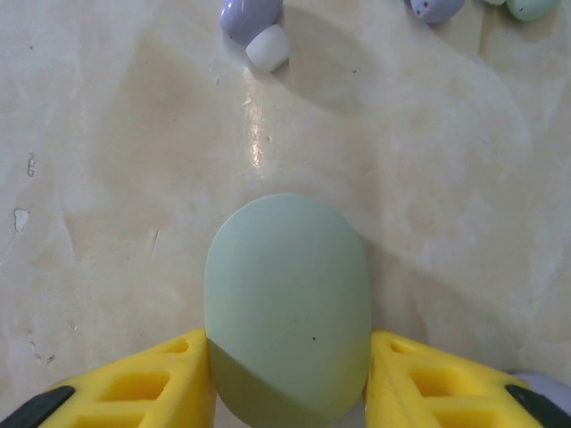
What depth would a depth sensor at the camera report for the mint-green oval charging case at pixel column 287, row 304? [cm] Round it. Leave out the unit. 8
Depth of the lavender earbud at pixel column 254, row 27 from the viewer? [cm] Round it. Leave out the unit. 10
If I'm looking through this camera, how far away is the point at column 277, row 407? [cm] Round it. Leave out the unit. 8
